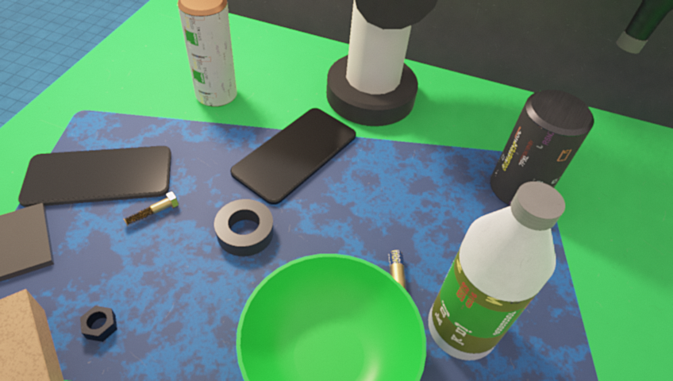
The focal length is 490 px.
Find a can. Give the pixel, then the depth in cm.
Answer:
(209,50), 55.9 cm

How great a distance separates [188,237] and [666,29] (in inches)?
27.17

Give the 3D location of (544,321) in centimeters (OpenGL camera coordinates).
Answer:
(19.6, -12.4, -46.8)

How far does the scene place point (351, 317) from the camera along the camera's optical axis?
0.452 metres

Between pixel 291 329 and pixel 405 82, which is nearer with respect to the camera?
pixel 291 329

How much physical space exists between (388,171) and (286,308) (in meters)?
0.214

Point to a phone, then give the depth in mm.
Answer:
(293, 155), 571 mm

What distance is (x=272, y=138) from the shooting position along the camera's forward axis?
58.7cm

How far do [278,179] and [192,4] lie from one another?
0.686ft

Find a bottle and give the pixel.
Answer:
[497, 273]

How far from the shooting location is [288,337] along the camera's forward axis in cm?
43.6

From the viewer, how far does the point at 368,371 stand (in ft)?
1.386

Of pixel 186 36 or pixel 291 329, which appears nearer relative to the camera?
pixel 291 329

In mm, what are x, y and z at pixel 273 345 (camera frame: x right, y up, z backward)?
(-54, -133, -425)

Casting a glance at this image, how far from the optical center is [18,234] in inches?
18.94

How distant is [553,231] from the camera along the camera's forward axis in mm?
537

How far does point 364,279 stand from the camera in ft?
1.466

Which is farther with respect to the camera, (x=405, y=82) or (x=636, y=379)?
(x=405, y=82)

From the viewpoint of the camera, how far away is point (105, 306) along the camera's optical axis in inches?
17.65

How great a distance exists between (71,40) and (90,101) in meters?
1.788
